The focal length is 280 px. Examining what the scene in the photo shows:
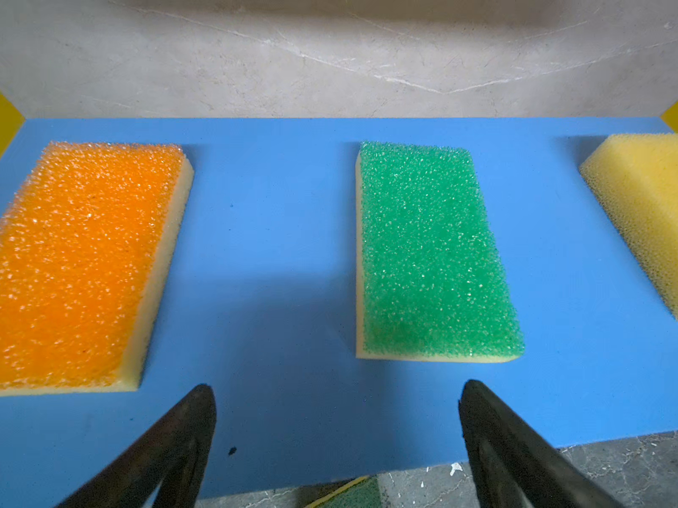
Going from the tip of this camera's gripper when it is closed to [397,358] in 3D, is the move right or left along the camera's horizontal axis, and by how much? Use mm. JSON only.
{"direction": "right", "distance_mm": 26}

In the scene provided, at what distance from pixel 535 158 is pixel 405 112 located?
23.9 centimetres

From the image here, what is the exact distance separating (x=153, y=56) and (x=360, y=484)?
1.435 ft

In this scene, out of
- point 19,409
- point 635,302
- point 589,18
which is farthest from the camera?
point 589,18

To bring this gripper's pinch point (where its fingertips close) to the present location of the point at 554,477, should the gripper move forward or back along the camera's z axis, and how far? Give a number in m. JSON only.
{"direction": "back", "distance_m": 0.036}

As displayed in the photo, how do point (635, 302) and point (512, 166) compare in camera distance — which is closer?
point (635, 302)

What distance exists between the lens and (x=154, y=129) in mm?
189

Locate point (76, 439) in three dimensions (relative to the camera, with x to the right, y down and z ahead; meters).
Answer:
(-0.101, 0.067, 0.111)

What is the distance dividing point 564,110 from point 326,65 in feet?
1.206

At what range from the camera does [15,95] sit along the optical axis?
0.325 meters

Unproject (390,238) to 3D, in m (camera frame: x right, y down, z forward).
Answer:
(0.025, -0.008, 0.139)

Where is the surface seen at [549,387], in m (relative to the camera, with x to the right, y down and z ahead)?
(0.096, 0.057, 0.133)

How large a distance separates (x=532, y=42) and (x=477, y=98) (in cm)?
7.7

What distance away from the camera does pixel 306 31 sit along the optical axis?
1.000 ft

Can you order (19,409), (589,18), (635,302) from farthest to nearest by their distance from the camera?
1. (589,18)
2. (635,302)
3. (19,409)

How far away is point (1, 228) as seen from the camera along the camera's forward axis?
0.419ft

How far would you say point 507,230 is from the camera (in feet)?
0.562

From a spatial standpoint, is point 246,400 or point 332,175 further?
point 332,175

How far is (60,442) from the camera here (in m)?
0.110

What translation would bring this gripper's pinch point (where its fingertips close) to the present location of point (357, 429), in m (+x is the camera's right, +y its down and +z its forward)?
(0.008, 0.021, 0.023)

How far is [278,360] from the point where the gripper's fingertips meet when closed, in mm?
42

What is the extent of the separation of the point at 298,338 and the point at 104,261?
9.1cm

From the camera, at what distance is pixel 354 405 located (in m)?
0.123

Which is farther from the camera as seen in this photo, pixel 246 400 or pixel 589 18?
pixel 589 18

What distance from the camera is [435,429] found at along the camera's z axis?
0.122 metres

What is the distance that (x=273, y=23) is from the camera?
295mm

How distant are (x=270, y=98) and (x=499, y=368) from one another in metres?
0.369
